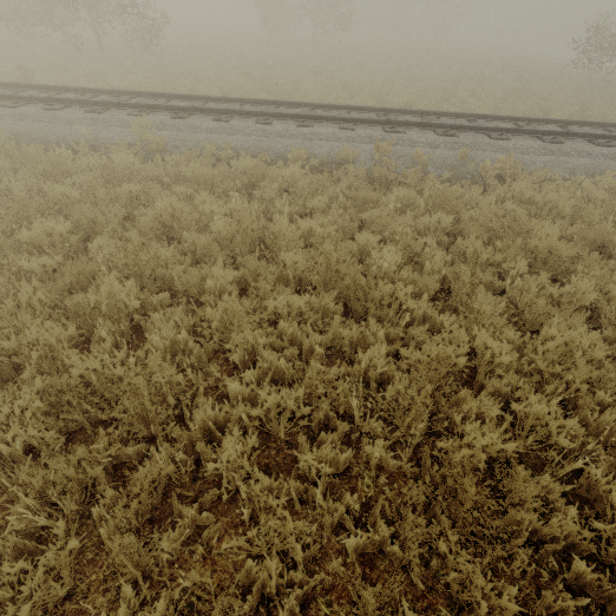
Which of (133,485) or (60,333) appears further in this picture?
(60,333)

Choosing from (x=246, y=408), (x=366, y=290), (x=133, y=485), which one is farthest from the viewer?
(x=366, y=290)

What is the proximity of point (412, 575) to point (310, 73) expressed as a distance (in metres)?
22.3

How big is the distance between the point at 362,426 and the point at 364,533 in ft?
3.18

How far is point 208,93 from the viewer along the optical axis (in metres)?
14.0

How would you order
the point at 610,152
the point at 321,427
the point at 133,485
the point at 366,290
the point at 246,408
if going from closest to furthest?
the point at 133,485
the point at 246,408
the point at 321,427
the point at 366,290
the point at 610,152

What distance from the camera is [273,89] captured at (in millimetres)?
14299

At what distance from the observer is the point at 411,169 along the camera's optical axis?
7749 millimetres

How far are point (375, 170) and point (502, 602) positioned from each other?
710cm

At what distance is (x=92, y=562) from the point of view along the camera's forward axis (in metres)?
2.69

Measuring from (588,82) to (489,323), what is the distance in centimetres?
2634

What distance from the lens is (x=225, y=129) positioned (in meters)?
9.37

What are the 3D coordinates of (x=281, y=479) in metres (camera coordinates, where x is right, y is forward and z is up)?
(-0.20, 2.95, -1.33)

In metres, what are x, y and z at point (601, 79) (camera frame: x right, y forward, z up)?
(16.84, 21.17, 13.12)

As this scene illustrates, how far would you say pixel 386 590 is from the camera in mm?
2422

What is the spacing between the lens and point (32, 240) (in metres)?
5.17

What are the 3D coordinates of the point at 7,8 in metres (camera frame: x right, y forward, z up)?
(-14.79, 18.70, 14.76)

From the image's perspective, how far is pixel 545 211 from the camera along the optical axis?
7026mm

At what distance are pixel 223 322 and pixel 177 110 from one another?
829cm

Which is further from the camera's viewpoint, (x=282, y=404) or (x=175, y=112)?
(x=175, y=112)

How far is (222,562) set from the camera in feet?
8.92

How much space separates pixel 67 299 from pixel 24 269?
1.60 metres

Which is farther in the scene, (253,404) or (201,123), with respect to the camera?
(201,123)
